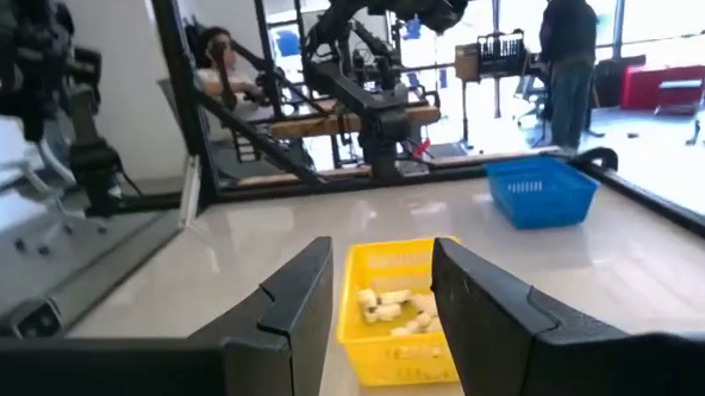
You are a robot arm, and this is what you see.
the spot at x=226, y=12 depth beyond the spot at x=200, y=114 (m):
2.2
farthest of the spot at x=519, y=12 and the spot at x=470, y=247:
spot at x=519, y=12
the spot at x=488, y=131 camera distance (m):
3.0
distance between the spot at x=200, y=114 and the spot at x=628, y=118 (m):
3.6
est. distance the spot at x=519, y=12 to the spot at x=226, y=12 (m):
2.3
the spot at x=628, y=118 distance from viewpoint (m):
3.2
